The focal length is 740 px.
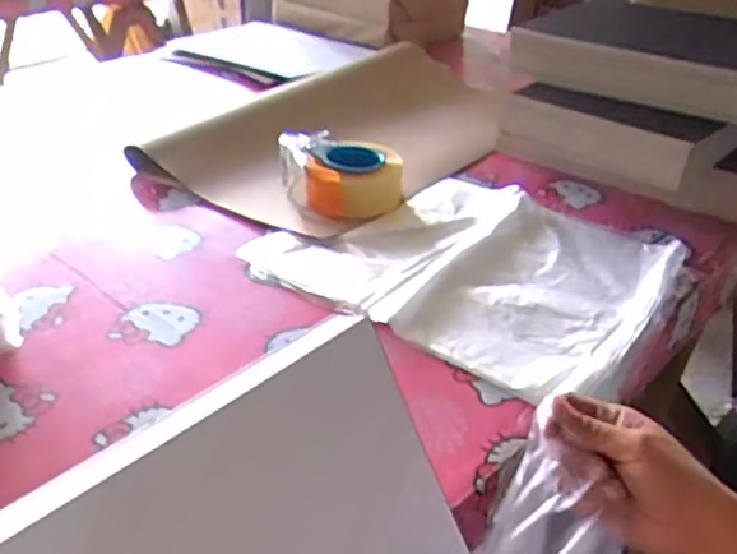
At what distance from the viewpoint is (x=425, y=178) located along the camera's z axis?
3.688 feet

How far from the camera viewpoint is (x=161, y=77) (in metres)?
1.490

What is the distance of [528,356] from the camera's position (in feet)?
2.239

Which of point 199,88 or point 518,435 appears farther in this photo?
point 199,88

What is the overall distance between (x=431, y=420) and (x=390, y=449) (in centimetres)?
15.8

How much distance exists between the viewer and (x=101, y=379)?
0.662 meters

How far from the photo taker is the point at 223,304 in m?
0.763

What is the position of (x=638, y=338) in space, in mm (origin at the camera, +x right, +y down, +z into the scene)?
(255, 58, 698)

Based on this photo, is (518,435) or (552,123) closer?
(518,435)

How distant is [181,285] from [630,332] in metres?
0.456

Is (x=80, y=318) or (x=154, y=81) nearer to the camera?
(x=80, y=318)

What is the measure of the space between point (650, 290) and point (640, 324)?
0.199 feet

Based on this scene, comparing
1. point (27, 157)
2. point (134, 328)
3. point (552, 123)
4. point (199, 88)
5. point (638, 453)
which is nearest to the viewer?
point (638, 453)

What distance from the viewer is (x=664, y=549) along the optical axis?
427mm

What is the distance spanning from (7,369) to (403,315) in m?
0.366

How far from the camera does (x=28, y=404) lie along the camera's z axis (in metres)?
0.632

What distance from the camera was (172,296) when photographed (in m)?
0.767

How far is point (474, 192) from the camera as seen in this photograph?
3.126 ft

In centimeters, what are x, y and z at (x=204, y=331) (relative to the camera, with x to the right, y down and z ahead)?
(-16.2, 5.3, 72.9)

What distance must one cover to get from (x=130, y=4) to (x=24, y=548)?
2487 mm

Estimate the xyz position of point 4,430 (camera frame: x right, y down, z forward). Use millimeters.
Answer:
(-299, 126, 607)

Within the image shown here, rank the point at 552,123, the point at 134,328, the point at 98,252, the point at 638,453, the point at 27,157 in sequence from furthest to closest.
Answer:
1. the point at 27,157
2. the point at 552,123
3. the point at 98,252
4. the point at 134,328
5. the point at 638,453

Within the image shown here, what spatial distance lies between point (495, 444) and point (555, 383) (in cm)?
9.0
